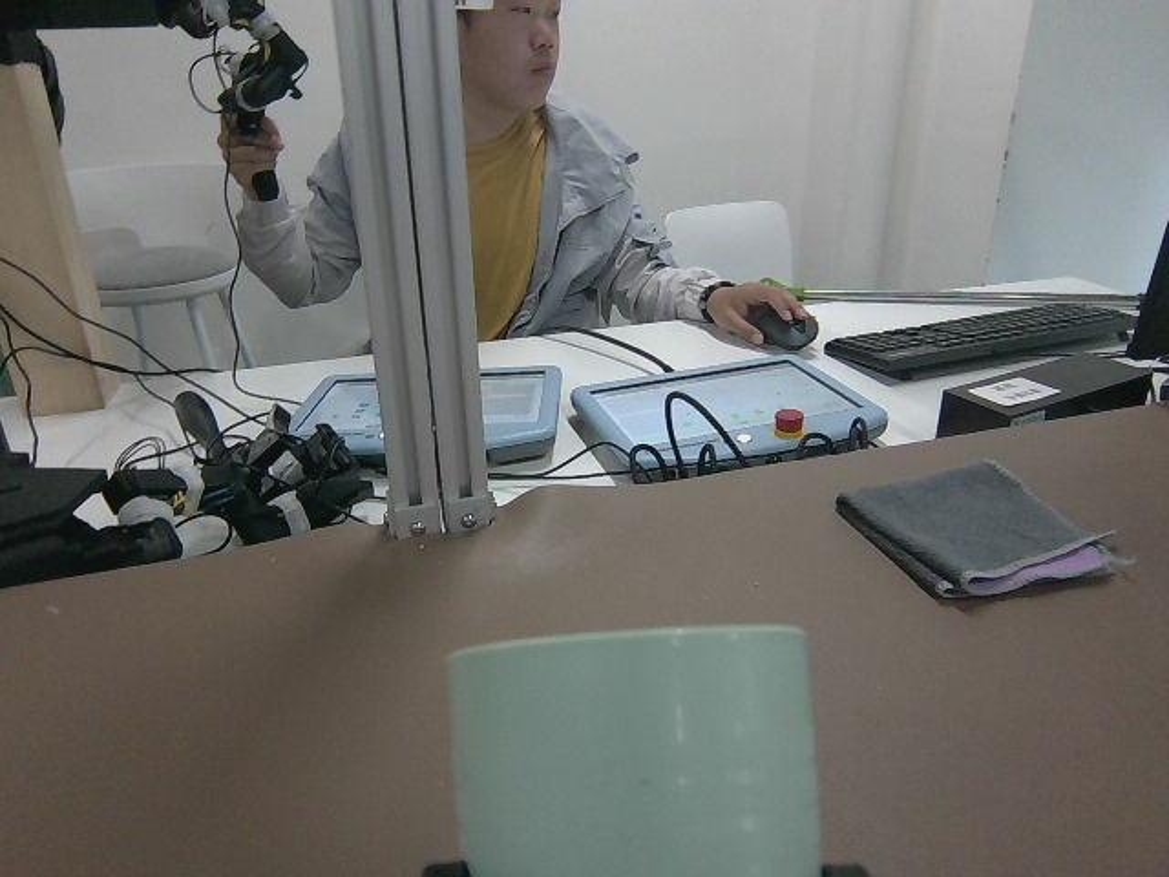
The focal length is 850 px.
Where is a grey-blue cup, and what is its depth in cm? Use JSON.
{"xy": [627, 753], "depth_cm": 12.0}
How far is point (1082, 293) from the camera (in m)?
1.363
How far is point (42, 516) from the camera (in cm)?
55.8
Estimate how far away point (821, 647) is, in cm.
44.5
